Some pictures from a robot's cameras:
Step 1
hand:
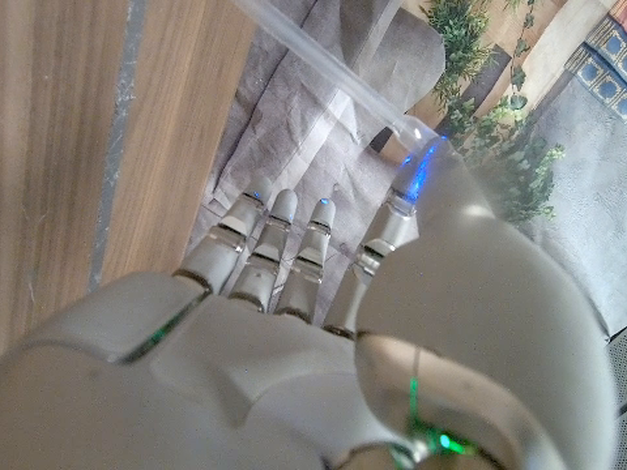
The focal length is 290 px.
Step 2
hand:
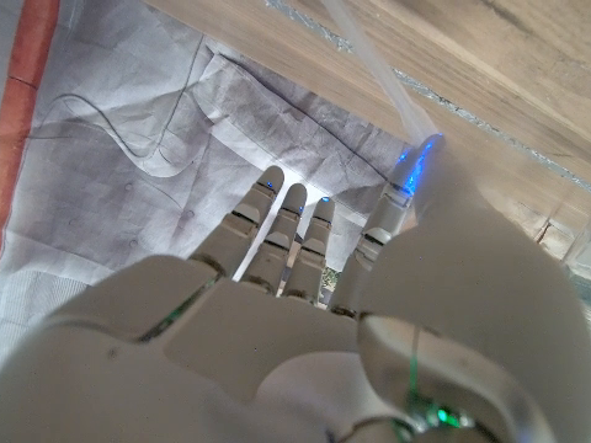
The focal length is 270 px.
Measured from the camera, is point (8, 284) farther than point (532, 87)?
yes
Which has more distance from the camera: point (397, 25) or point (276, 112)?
point (276, 112)
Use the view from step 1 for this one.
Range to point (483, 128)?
43.1 cm
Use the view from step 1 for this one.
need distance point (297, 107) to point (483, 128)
28.3 cm
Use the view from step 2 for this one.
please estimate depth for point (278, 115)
48.5 cm
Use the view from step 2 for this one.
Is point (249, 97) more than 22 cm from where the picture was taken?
yes
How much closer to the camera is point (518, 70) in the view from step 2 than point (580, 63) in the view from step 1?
25.9 cm
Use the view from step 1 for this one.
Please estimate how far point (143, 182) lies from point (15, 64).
16.3 cm
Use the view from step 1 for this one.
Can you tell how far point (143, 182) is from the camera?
30.2 cm
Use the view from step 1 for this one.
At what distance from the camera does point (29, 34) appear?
14.4 cm
